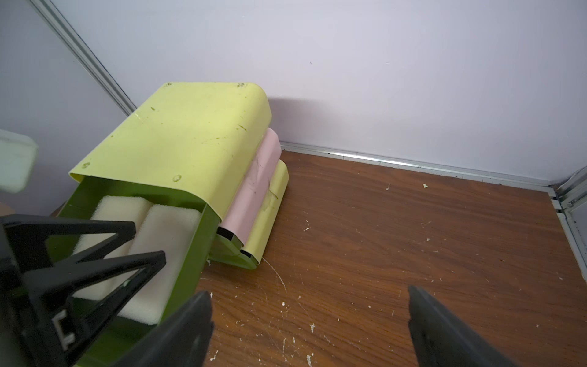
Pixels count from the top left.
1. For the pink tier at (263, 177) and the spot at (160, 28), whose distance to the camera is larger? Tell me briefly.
The spot at (160, 28) is farther.
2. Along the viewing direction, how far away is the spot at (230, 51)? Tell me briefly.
Its depth is about 416 mm.
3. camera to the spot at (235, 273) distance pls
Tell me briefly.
Roughly 391 mm from the viewpoint.
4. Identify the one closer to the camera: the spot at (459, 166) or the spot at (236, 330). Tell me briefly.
The spot at (236, 330) is nearer the lens.
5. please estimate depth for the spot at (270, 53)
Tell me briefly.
The spot at (270, 53) sits about 389 mm away.
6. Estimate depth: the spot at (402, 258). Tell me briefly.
The camera is 382 mm from the spot at (402, 258).
